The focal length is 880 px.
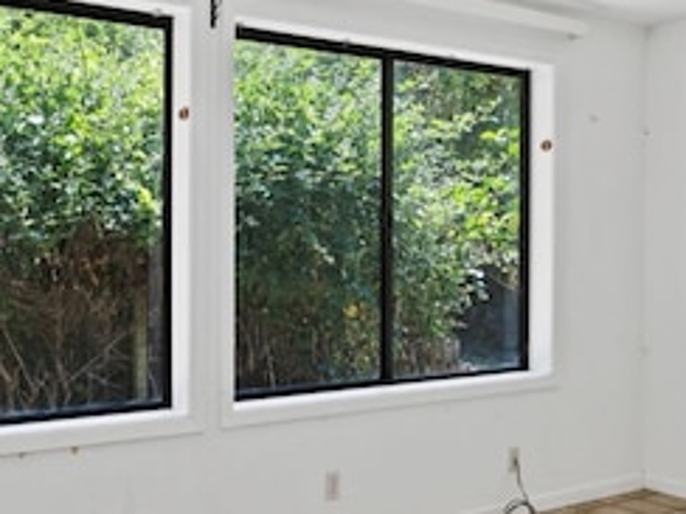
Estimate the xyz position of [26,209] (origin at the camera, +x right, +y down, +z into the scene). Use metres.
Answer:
(-1.13, -0.17, 3.00)

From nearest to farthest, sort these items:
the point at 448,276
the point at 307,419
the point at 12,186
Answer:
the point at 12,186 → the point at 307,419 → the point at 448,276

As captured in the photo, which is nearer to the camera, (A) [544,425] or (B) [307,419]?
(B) [307,419]

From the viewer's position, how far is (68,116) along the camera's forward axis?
3.09 metres

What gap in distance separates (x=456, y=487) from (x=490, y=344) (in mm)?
752

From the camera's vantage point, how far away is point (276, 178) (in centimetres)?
369

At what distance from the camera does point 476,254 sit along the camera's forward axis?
14.8ft

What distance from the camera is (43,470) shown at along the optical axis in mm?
2843

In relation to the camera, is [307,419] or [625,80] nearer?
[307,419]

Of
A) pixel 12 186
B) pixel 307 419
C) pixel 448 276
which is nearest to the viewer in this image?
pixel 12 186

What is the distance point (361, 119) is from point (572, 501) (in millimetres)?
2186

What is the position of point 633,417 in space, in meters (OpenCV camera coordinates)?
(1.47, 0.84, 4.98)

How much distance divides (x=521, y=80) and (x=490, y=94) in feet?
0.69

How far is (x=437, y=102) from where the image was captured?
4298 mm

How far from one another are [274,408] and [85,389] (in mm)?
749

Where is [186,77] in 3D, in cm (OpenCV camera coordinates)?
(-59, -67, 324)

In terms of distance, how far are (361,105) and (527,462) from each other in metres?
1.88

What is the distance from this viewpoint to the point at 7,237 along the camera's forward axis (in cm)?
295

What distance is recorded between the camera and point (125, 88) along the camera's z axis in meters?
3.22

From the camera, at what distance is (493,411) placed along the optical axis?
14.0 ft

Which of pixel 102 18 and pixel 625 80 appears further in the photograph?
pixel 625 80

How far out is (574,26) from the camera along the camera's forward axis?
4.39 m

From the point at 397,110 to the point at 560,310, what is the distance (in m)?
1.31
